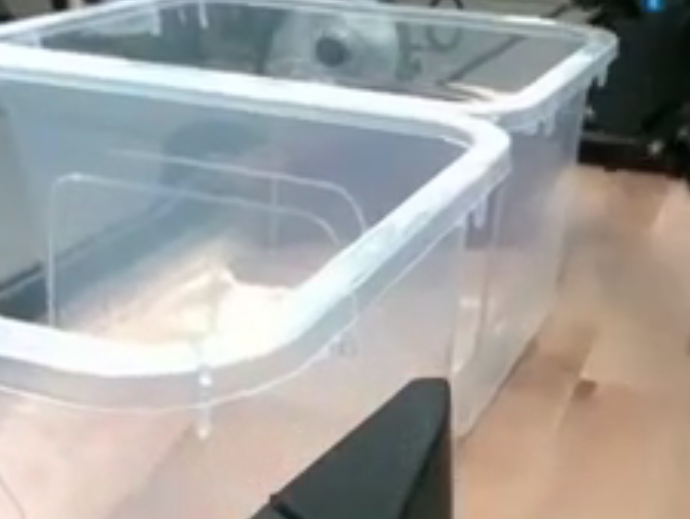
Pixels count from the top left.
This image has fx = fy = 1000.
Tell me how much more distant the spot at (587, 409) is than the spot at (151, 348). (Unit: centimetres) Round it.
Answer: The spot at (587, 409) sits 22 cm further back.
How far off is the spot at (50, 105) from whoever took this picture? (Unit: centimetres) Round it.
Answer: Approximately 42 cm.
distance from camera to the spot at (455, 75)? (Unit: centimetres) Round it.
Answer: It's roughly 50 cm from the lens.
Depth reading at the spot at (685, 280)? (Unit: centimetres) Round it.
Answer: The spot at (685, 280) sits about 54 cm away.
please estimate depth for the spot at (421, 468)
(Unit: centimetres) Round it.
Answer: About 8 cm.
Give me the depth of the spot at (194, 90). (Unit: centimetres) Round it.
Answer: Maybe 38 cm.
